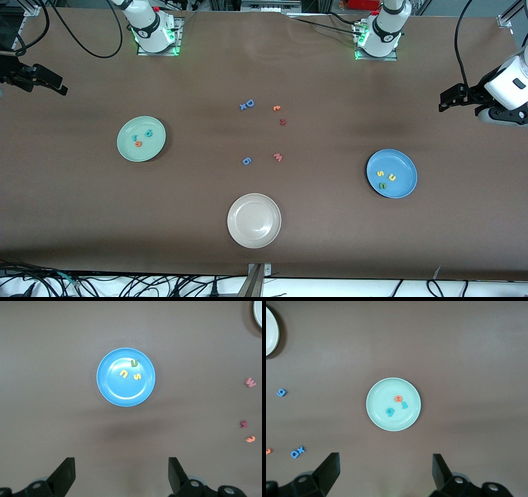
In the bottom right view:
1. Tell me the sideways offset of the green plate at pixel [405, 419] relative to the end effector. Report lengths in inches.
Right: 1.7 in
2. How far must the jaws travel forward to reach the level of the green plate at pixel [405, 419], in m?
Around 0.429 m
